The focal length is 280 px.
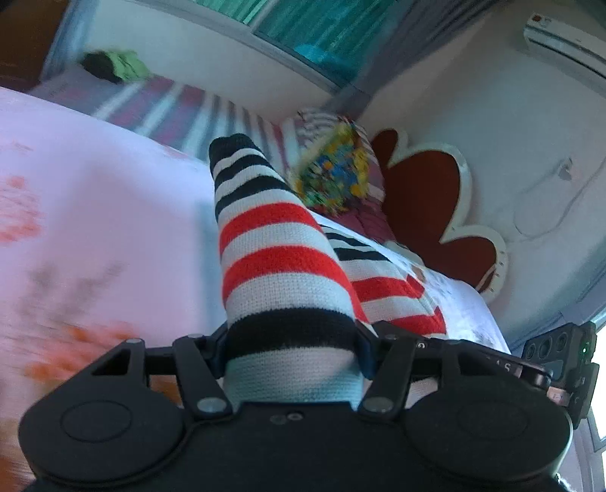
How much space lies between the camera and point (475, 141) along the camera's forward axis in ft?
4.215

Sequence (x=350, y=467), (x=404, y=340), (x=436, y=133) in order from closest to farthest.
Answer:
1. (x=350, y=467)
2. (x=404, y=340)
3. (x=436, y=133)

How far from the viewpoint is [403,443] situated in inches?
1.80

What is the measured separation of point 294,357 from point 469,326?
0.749 m

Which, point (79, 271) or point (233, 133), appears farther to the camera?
point (233, 133)

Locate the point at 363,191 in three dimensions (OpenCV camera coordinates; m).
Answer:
(0.323, -0.309, 1.317)

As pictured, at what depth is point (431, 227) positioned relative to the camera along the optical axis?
131.9 cm

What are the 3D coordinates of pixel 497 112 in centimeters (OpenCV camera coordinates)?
(117.1, -83.4, 116.9)

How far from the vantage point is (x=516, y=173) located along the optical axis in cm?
103.3

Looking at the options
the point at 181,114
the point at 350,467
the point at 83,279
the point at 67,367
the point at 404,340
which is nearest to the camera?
the point at 350,467

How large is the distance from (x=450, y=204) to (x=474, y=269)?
14.48 inches

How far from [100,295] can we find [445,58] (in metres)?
2.408

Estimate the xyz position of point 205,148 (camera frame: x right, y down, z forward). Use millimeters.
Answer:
(-366, -433, 1043)

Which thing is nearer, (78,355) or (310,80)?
(78,355)

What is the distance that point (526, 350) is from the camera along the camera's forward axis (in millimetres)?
713

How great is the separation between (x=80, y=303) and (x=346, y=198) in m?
1.244

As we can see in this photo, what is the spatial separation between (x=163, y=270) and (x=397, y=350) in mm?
219

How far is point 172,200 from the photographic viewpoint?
12.72 inches

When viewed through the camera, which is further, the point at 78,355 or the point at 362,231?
the point at 362,231

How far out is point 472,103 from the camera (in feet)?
4.368

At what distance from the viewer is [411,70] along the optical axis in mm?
1561

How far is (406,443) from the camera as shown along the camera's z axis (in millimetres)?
45

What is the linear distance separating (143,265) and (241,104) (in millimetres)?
1656
